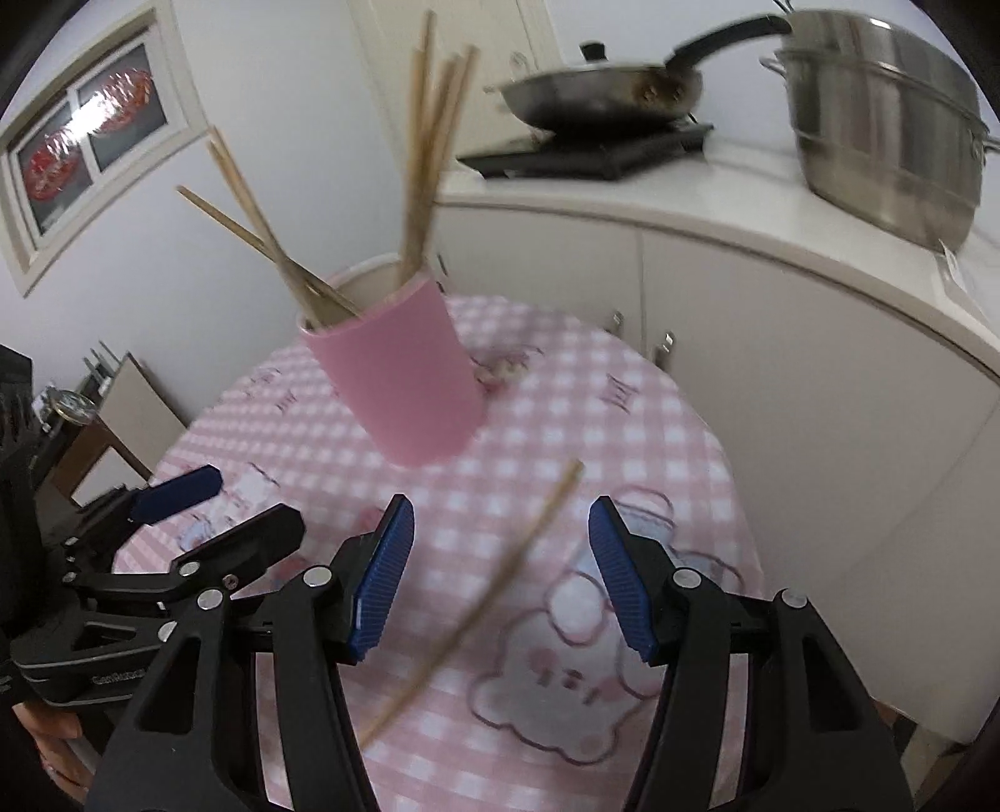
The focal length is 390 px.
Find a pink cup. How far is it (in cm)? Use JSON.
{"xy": [397, 365], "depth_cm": 18.5}
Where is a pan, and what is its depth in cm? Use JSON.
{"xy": [595, 97], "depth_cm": 35.0}
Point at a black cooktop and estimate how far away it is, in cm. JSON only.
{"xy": [557, 156], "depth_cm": 38.4}
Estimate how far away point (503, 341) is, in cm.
30.8
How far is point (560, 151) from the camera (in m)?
0.39
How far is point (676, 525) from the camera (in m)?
0.17
